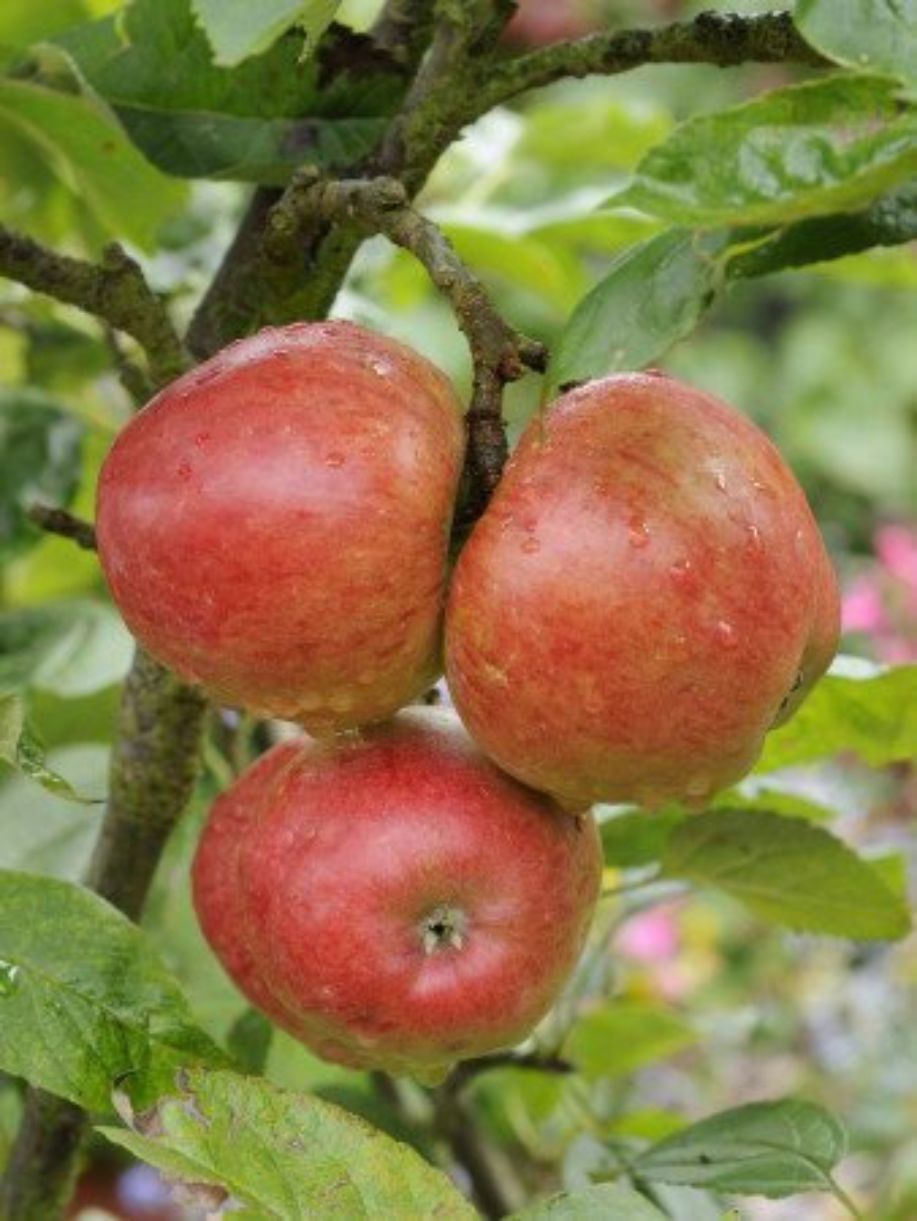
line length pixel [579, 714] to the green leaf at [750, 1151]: 15.6 centimetres
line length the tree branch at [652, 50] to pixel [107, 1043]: 22.0 centimetres
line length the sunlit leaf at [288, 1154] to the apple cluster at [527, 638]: 10.5 centimetres
